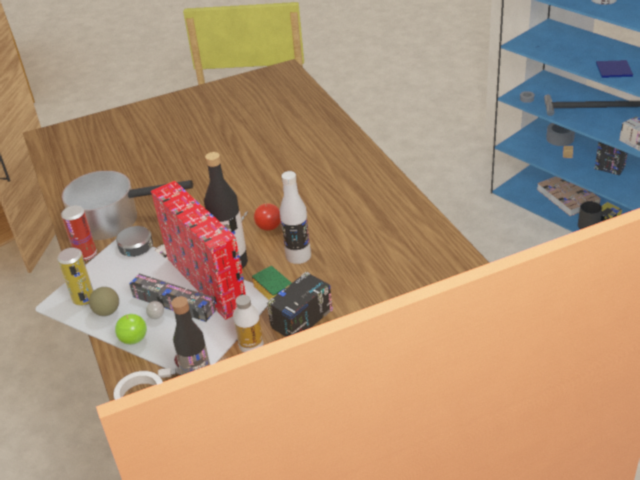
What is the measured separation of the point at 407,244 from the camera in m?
2.055

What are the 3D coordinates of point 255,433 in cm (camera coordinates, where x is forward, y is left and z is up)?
(116.4, 8.7, -26.0)

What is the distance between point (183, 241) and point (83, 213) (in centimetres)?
29.0

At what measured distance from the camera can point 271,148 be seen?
95.67 inches

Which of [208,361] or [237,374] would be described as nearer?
[237,374]

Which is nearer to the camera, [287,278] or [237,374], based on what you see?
[237,374]

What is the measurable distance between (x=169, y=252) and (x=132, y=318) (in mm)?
248

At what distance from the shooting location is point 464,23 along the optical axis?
4.784m

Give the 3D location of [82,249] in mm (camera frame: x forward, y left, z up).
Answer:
(2068, 568, -23)

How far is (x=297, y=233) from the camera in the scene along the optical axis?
1.975 meters

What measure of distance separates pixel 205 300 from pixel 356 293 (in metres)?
0.335

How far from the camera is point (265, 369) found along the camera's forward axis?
1.102 m

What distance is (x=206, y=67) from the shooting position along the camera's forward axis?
3.266 meters

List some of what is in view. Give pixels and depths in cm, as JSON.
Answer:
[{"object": "box", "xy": [300, 305], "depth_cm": 180.6}, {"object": "bottle", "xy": [188, 339], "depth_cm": 163.7}]

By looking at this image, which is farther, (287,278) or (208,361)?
(287,278)

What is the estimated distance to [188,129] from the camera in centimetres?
254.5

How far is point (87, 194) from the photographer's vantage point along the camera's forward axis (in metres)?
2.252

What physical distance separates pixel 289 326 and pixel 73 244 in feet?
1.990
